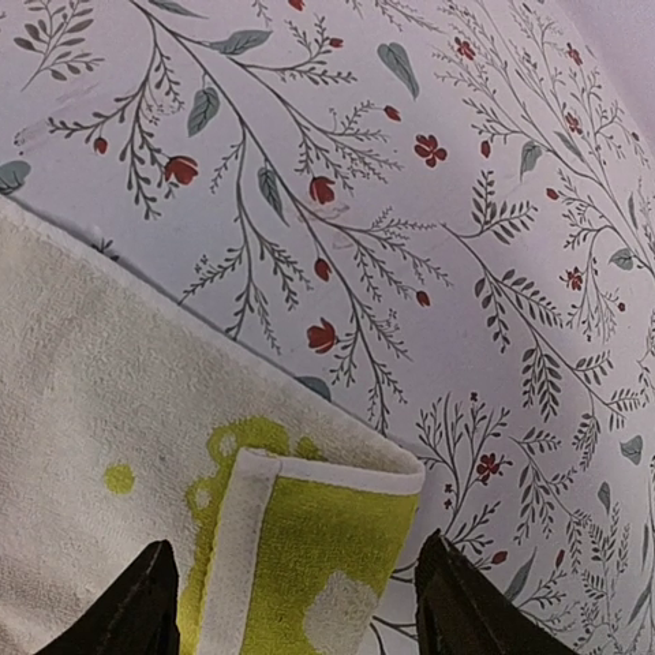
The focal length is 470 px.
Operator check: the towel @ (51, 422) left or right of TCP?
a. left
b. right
a. left
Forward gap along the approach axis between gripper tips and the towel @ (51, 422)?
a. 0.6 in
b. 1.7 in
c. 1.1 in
b. 1.7 in
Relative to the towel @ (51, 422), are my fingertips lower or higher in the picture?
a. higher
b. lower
b. lower
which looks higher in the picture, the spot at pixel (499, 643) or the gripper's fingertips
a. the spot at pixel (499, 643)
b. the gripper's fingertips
b. the gripper's fingertips
